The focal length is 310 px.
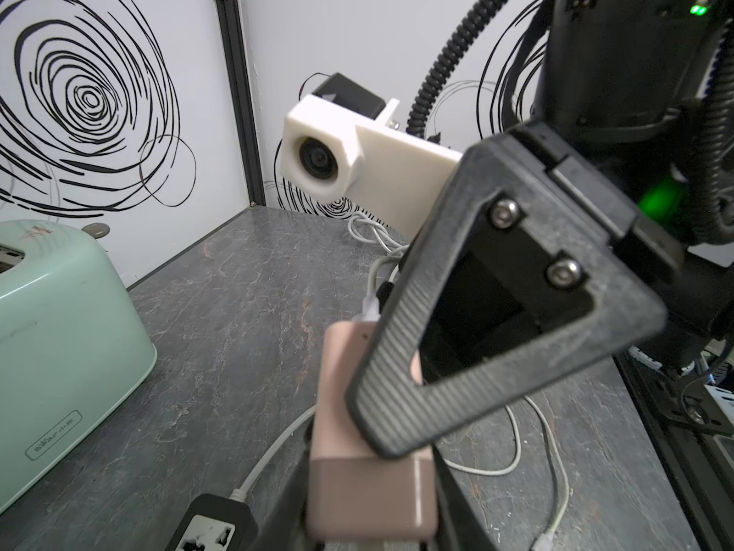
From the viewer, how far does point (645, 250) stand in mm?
87

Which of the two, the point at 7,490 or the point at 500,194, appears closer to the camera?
the point at 500,194

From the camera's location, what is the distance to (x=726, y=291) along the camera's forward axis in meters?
0.307

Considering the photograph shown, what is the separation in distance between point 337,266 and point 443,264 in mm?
485

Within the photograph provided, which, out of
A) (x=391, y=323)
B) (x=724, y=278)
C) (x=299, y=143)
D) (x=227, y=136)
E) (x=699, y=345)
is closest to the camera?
(x=391, y=323)

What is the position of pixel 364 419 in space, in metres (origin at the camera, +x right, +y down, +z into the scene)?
(0.000, 0.027, 0.062)

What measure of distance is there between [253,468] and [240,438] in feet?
0.108

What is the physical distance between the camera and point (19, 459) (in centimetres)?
24.0

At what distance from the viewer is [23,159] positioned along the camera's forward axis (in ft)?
1.227

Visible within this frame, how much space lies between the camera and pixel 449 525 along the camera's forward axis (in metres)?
0.061

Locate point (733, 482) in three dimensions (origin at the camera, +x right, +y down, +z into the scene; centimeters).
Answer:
(34.2, 18.0, 28.1)

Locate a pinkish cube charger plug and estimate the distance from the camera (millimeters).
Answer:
[370,487], 61 millimeters

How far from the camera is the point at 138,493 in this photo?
0.264 meters

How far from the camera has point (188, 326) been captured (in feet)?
1.393

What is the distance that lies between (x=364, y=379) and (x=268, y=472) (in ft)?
0.908

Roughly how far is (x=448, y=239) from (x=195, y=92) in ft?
2.279

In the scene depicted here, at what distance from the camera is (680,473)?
0.289 m

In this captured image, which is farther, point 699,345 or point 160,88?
point 160,88
